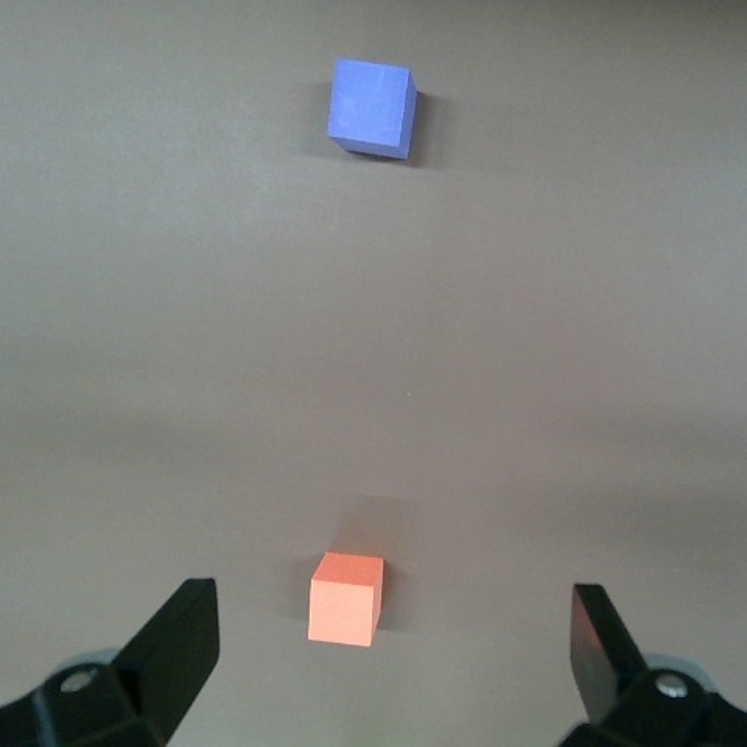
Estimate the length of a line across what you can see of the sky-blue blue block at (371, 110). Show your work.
True span ≈ 6.7 cm
Endpoints: (366, 152), (378, 64)
Span in the image = √((378 − 366)² + (152 − 64)²) = 89 px
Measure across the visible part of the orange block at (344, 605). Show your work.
True span ≈ 8.2 cm
Endpoints: (340, 643), (350, 555)
Span in the image = √((350 − 340)² + (643 − 555)²) = 89 px
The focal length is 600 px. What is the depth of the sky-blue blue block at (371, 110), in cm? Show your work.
Depth = focal length × true span ÷ span in the image = 600 × 6.7 ÷ 89 = 45.2 cm
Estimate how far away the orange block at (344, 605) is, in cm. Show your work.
Depth = focal length × true span ÷ span in the image = 600 × 8.2 ÷ 89 = 55.3 cm
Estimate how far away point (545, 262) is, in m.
0.56
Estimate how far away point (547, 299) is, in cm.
56.2
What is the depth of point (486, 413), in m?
0.58
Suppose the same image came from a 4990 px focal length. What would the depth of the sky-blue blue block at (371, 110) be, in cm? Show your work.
Depth = focal length × true span ÷ span in the image = 4990 × 6.7 ÷ 89 = 375.7 cm
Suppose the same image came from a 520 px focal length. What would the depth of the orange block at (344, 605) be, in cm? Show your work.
Depth = focal length × true span ÷ span in the image = 520 × 8.2 ÷ 89 = 47.9 cm
